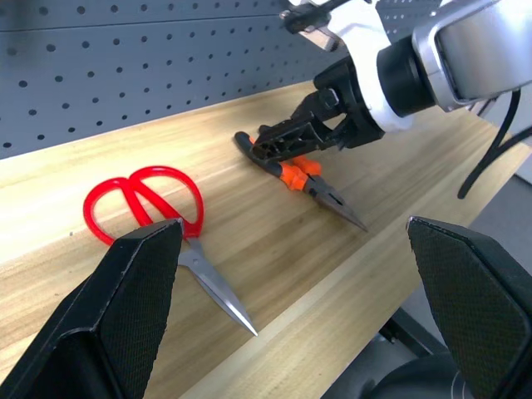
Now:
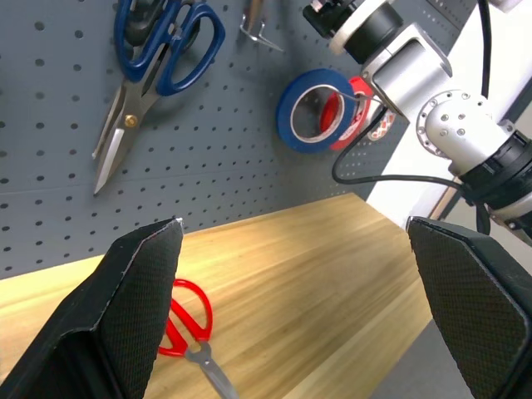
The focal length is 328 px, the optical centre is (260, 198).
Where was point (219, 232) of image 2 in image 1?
[214, 111]
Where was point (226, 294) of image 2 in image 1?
[223, 182]
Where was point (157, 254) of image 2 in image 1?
on the gripper
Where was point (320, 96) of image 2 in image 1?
out of view
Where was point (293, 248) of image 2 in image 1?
hidden
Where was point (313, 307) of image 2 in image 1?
[338, 192]
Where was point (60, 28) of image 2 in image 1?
out of view
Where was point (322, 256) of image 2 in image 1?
hidden
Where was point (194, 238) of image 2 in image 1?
[181, 120]
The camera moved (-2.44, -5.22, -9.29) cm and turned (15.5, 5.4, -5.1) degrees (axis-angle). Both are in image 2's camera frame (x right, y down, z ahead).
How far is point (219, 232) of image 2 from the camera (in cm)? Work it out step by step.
In image 1: (214, 111)
Lens distortion: small
With the camera's turn undone = (214, 111) rotated by (-15.5, -5.4, 5.1) degrees = (188, 196)
Shift in y = 196 - 232 = -36 px
Pixels from centre = 196 - 198 = -2 px
Depth = (focal length × move down - pixels from centre × move ahead) / shift = (328 × (-5.22) - (-2) × (-9.29)) / (-36) = (-1712.16 - 18.58) / (-36) = -1730.74 / (-36) = 48.1 cm
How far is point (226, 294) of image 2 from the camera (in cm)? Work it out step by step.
In image 1: (223, 182)
Lens distortion: small
With the camera's turn undone = (223, 182) rotated by (-15.5, -5.4, 5.1) degrees = (187, 268)
Shift in x = 187 - 226 = -39 px
Pixels from centre = 187 - 260 = -73 px
Depth = (focal length × move right - pixels from centre × move ahead) / shift = (328 × (-2.44) - (-73) × (-9.29)) / (-39) = (-800.32 - 678.17) / (-39) = -1478.49 / (-39) = 37.9 cm
